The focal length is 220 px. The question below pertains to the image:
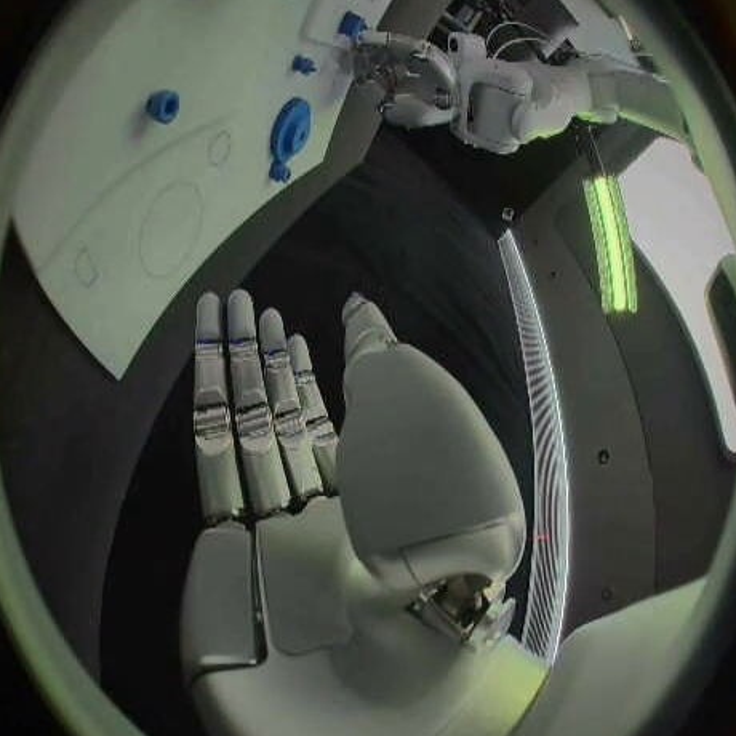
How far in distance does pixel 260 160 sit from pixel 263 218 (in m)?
0.101

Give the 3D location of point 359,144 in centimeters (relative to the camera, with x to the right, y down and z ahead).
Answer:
(-2.3, -50.5, 48.3)

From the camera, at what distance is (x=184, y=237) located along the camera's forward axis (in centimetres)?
12.6

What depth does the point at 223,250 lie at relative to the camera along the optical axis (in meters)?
0.207

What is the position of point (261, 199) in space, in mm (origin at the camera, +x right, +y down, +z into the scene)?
(-131, -168, 215)

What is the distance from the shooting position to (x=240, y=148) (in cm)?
13.0

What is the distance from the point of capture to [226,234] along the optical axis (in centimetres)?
18.5

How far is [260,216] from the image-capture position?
0.250 m

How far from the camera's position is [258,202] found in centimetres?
21.2

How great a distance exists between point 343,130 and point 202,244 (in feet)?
1.143

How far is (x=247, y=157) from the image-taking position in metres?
0.146

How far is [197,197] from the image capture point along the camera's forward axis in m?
0.117

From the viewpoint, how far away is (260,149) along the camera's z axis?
0.511 ft

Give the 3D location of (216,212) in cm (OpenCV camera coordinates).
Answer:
(-14.0, -11.7, 15.0)
